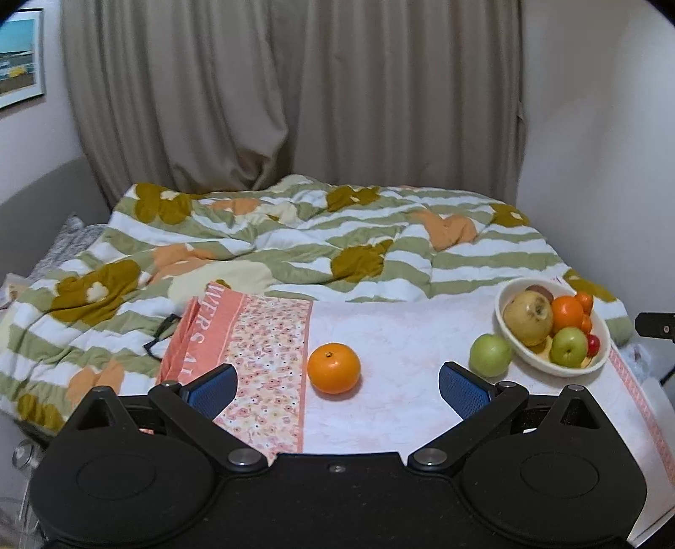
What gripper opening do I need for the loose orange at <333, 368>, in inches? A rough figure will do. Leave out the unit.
2

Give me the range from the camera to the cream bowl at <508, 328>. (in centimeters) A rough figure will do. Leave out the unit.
37

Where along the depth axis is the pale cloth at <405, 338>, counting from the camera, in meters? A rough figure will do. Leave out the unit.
0.41

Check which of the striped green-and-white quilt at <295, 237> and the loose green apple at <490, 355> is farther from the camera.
striped green-and-white quilt

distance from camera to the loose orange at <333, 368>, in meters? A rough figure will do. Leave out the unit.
0.33

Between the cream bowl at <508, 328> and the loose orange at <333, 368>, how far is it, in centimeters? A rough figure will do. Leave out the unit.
23

